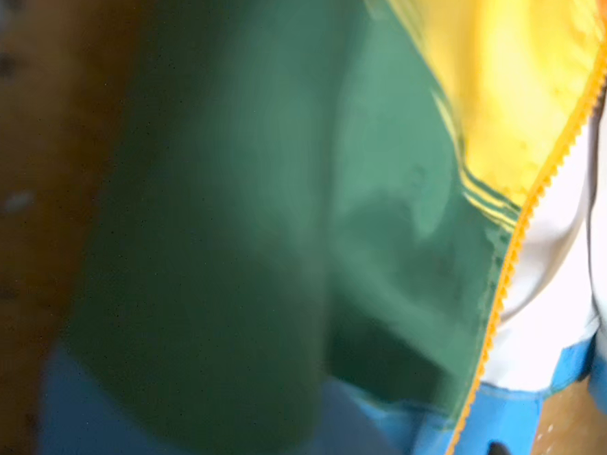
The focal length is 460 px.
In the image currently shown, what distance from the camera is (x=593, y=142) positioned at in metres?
0.17

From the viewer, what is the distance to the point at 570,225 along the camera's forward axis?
17.5cm

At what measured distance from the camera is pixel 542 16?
3.92 inches

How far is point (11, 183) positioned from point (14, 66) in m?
0.01

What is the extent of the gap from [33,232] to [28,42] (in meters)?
0.02

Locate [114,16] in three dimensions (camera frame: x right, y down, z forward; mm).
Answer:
(-21, -23, 59)

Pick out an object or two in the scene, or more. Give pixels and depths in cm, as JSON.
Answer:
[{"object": "blue hem", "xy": [499, 421], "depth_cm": 16.3}]

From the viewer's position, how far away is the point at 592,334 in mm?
239

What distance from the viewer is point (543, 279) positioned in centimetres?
16.7

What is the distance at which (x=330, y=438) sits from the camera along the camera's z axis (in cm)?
6.8

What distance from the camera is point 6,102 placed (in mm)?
55

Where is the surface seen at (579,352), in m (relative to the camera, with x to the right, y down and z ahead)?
(0.154, 0.066, 0.233)

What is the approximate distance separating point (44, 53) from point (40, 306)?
0.089 ft

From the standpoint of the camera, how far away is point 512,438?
171mm

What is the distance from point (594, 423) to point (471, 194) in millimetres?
332
